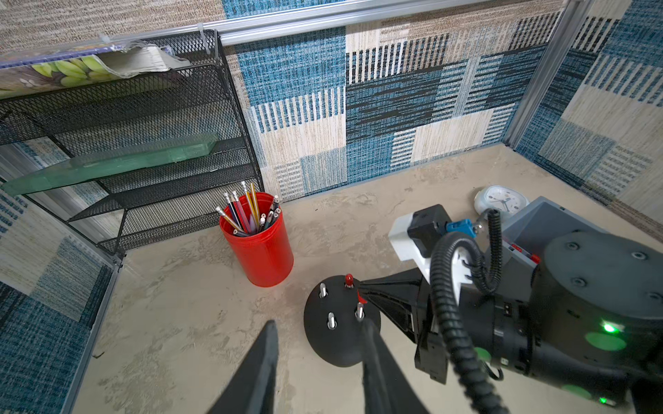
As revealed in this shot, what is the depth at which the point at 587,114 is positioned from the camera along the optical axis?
57.3cm

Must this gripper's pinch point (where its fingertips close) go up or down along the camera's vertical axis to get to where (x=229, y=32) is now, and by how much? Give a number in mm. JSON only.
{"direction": "up", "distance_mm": 310}

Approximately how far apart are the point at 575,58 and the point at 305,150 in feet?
2.287

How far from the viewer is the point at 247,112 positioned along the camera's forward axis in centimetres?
49.4

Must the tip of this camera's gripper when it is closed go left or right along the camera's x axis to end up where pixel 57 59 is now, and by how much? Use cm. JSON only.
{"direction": "left", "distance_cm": 22.3}

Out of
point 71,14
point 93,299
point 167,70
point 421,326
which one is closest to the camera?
point 421,326

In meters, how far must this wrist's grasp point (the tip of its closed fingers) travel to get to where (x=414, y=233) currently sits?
0.124

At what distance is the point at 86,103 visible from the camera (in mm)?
370

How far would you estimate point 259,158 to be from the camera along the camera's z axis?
56.5 cm

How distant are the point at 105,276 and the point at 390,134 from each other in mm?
796

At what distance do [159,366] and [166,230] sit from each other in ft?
0.948

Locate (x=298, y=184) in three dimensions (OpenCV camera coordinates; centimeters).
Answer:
(-6.4, -4.4, 64.7)

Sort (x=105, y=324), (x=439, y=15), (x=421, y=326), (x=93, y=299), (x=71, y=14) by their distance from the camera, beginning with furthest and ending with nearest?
(x=93, y=299)
(x=439, y=15)
(x=105, y=324)
(x=71, y=14)
(x=421, y=326)

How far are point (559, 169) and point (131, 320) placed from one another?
1106mm

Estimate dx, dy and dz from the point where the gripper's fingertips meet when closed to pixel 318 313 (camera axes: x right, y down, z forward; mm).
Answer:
(-3, 97, 231)

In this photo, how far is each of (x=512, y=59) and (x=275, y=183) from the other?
26.95 inches

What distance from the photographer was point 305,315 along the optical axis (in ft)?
1.133

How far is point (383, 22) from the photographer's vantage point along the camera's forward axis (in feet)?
1.521

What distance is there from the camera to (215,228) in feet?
1.965

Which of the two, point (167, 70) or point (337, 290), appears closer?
point (167, 70)

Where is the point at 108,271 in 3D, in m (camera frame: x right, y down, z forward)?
(-0.527, 0.165, 0.576)

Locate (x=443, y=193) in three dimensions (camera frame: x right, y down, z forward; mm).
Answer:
(325, -20, 613)

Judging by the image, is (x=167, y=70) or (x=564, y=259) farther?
(x=167, y=70)

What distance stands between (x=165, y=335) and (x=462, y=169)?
80.3 cm

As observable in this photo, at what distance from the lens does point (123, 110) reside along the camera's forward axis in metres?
0.401

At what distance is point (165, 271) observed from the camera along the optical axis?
1.709 feet

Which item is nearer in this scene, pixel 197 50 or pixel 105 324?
pixel 197 50
